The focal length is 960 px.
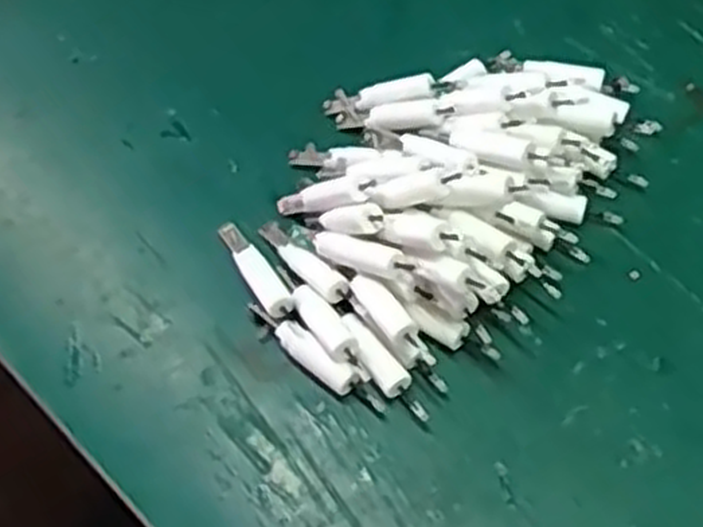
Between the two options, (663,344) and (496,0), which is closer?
(663,344)

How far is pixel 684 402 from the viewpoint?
401 millimetres

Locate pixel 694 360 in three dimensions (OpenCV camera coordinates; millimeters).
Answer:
(146, 41, 410)

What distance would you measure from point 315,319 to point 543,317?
3.93 inches

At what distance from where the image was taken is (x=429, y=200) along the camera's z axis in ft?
1.35

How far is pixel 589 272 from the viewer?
0.43 m

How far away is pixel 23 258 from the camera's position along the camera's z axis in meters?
0.47

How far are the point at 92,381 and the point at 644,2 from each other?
35.3 cm

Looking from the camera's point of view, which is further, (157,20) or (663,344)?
(157,20)

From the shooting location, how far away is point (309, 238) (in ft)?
1.43

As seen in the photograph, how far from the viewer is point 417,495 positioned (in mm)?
390

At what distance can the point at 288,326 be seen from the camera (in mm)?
423

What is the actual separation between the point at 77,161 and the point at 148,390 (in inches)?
5.61

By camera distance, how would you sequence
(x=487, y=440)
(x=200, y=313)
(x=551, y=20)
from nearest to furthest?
(x=487, y=440) < (x=200, y=313) < (x=551, y=20)

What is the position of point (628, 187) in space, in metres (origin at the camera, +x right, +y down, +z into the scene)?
(0.131, -0.036, 0.453)

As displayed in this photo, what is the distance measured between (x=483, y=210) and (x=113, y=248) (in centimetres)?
18.2

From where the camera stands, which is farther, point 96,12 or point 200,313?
point 96,12

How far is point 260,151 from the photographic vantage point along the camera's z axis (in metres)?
0.49

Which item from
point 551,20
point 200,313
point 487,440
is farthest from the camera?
point 551,20

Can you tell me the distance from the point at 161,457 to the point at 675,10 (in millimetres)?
356

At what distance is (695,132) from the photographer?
0.47 metres

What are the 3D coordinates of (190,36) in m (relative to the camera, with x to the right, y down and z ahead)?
(-0.090, -0.128, 0.537)

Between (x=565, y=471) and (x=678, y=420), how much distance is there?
53 millimetres
